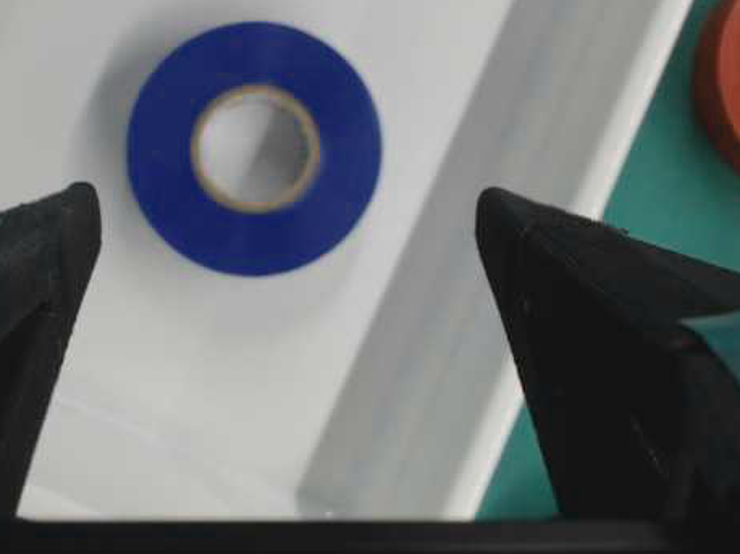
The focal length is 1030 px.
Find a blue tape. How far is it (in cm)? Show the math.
Location: (223, 58)
Opposite edges: (128, 149), (380, 149)
Size in the image = 380 − 128 = 252 px
Physical size ≈ 7.3 cm
Distance = focal length × physical size ÷ size in the image = 1030 × 7.3 ÷ 252 = 29.8 cm
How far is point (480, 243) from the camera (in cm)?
16.3
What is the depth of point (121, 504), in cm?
30.9
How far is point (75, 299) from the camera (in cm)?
15.3
